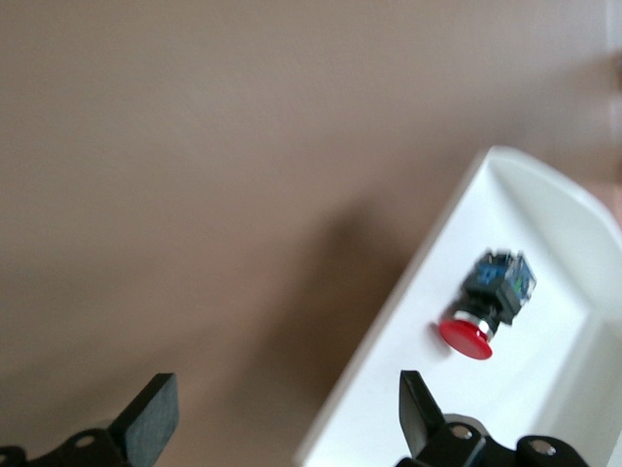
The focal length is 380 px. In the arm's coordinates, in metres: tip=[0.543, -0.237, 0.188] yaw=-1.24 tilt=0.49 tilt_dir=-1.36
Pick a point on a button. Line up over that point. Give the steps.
Button: pixel (486, 311)
Going straight down, the gripper lands at: (198, 281)
Gap right in the picture: about 0.187 m
Gap up in the picture: about -0.017 m
Picture right, in the arm's axes = (cos(yaw), sin(yaw)) = (cos(-1.24), sin(-1.24)) = (0.325, -0.946)
Picture up, in the arm's axes = (-sin(yaw), cos(yaw)) = (0.946, 0.325)
Move = gap right * picture right + gap up * picture up = 0.187 * (0.325, -0.946) + (-0.017) * (0.946, 0.325) = (0.045, -0.182) m
Target = tip + move = (0.543, -0.237) + (0.045, -0.182) = (0.588, -0.419) m
Distance to move = sqrt(0.045^2 + (-0.182)^2) = 0.187 m
Lined up to begin with (within 0.02 m)? 0.187 >= 0.02, so no
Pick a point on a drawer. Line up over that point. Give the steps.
Drawer: pixel (544, 243)
Going straight down, the gripper lands at: (198, 281)
Gap right in the picture: about 0.283 m
Gap up in the picture: about 0.026 m
Picture right, in the arm's axes = (cos(yaw), sin(yaw)) = (cos(-1.24), sin(-1.24)) = (0.325, -0.946)
Picture up, in the arm's axes = (-sin(yaw), cos(yaw)) = (0.946, 0.325)
Move = gap right * picture right + gap up * picture up = 0.283 * (0.325, -0.946) + 0.026 * (0.946, 0.325) = (0.117, -0.259) m
Target = tip + move = (0.543, -0.237) + (0.117, -0.259) = (0.660, -0.496) m
Distance to move = sqrt(0.117^2 + (-0.259)^2) = 0.284 m
Lined up to begin with (within 0.02 m)? 0.284 >= 0.02, so no
